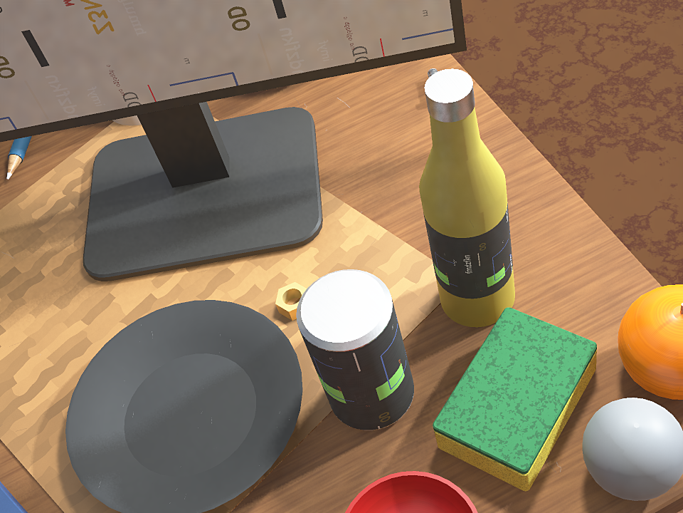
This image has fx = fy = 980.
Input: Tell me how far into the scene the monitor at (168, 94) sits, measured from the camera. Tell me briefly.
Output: 31.9in from the camera.
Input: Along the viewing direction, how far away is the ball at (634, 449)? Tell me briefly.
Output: It's 24.5in away.
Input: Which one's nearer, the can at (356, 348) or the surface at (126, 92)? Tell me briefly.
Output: The nearer one is the can at (356, 348).
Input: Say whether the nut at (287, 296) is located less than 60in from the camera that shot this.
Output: yes
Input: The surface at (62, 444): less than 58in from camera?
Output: yes
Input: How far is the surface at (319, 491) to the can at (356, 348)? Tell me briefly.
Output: About 5.3in apart.
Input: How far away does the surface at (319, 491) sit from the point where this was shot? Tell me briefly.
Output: The surface at (319, 491) sits about 28.1in away.
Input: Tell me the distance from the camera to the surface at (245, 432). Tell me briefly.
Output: It's 29.5in away.
